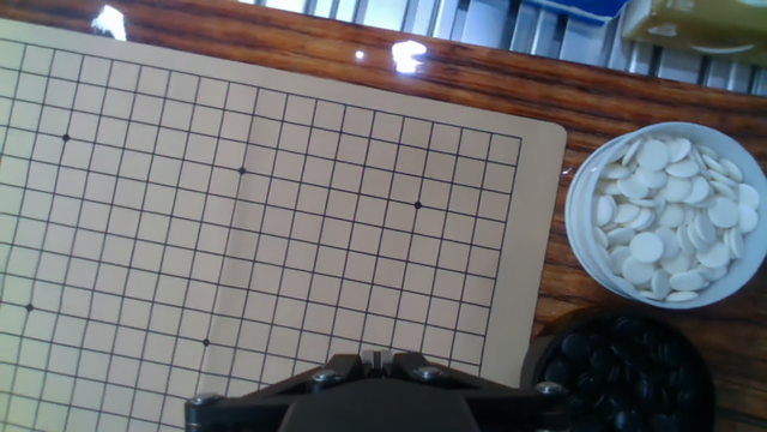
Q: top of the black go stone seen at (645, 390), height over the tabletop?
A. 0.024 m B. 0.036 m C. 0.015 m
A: B
